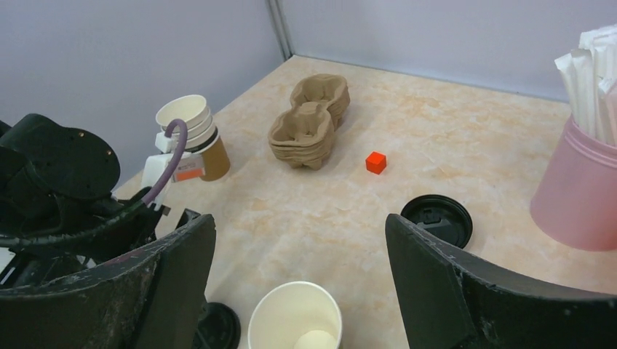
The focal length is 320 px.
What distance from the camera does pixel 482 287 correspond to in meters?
0.070

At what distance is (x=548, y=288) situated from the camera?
0.069 metres

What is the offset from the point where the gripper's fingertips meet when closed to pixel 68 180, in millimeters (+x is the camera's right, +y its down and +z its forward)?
(-162, -18, 66)

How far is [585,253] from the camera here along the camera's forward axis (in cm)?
37.8

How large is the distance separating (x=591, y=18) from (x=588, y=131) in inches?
12.74

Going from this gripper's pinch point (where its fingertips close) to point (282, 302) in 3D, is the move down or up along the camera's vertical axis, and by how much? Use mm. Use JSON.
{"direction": "down", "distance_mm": 109}

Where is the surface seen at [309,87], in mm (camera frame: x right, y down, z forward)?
(2, -183, 647)

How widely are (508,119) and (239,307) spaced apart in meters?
0.550

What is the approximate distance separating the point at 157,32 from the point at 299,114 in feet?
1.277

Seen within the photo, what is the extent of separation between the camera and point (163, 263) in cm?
9.3

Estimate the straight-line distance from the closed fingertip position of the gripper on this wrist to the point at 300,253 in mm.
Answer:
331

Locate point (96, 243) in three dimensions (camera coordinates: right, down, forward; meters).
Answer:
(-0.169, 0.053, 0.248)

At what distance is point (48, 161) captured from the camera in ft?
0.685

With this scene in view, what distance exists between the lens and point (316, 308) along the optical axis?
33.7 centimetres

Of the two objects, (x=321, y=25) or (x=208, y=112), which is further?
(x=321, y=25)

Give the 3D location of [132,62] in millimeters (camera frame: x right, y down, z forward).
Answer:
(-376, -244, 667)

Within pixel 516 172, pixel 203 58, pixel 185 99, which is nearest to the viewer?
pixel 516 172

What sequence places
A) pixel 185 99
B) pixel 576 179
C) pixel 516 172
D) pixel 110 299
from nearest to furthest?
pixel 110 299 < pixel 576 179 < pixel 516 172 < pixel 185 99

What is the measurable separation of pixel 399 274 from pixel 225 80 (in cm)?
82.8

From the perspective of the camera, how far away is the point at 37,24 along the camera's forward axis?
21.15 inches

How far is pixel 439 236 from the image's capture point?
419mm

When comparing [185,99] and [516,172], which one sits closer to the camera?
[516,172]

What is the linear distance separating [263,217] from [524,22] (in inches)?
22.49

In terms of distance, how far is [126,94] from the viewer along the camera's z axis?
679mm

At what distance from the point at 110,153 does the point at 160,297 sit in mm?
199

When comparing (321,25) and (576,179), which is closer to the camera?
(576,179)

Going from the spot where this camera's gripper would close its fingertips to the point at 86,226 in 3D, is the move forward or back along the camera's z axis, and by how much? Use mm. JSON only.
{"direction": "forward", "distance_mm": 88}
